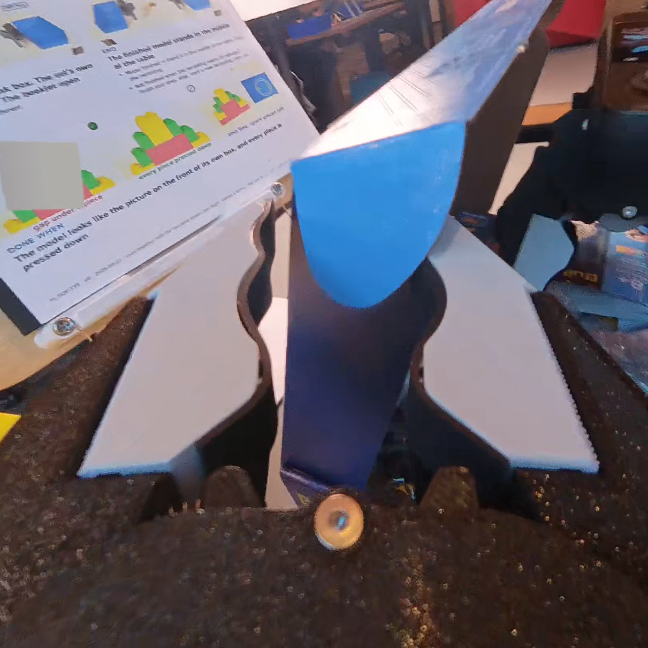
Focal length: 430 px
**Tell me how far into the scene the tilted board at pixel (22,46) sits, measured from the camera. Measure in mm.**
288 mm

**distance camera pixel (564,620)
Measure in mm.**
49 mm

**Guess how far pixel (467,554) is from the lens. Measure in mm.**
54 mm

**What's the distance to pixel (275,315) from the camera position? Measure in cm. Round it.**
50 cm

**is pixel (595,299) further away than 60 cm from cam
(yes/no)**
No

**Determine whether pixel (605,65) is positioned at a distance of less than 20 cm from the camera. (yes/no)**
Yes

